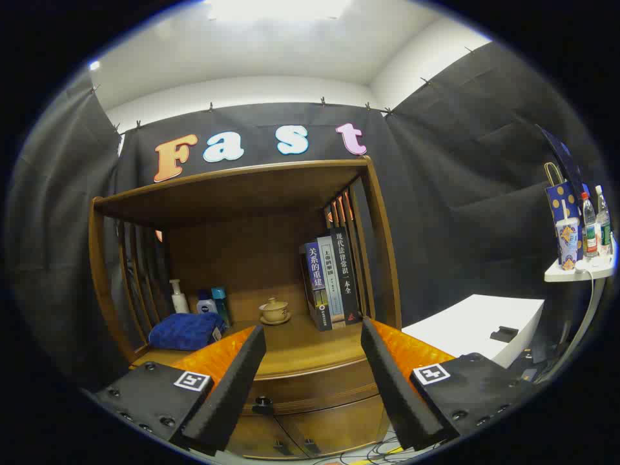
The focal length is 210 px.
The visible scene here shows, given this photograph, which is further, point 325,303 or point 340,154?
point 340,154

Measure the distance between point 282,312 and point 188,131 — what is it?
4.342 feet

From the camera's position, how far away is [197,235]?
2.042 feet

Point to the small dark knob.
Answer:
(263, 405)

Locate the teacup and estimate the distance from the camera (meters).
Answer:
[274,311], 0.540 meters

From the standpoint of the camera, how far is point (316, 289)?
0.463 m

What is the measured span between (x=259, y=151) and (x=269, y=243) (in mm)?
776

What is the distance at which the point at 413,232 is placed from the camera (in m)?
1.286

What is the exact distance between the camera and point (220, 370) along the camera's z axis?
72 mm

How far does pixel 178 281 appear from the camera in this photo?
1.789 feet

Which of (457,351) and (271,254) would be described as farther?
(271,254)

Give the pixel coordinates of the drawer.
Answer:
(310, 387)

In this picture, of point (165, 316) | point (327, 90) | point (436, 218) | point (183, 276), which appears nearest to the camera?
point (165, 316)

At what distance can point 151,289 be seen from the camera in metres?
0.428

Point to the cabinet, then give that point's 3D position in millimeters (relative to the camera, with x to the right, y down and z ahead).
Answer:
[243,258], at (-211, 93, 641)

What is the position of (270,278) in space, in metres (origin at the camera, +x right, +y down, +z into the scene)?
(-0.124, 0.167, 0.648)

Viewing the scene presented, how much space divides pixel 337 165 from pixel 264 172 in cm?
13.3

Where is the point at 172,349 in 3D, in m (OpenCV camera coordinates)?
(-0.316, 0.299, 0.331)

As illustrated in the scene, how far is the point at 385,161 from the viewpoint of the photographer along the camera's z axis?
4.455 feet

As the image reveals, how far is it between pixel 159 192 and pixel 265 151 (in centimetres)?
95.9

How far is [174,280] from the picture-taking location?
0.535m
